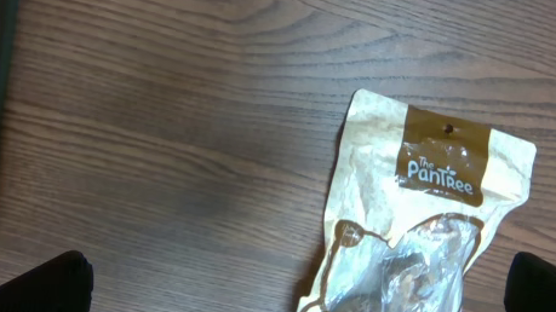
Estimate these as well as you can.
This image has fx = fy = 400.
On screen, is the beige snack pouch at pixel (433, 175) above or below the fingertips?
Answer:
Above
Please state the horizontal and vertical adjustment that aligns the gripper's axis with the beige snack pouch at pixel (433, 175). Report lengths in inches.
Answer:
Right 4.1in / down 3.2in
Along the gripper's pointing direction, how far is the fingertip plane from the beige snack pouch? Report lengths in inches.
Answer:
6.9in
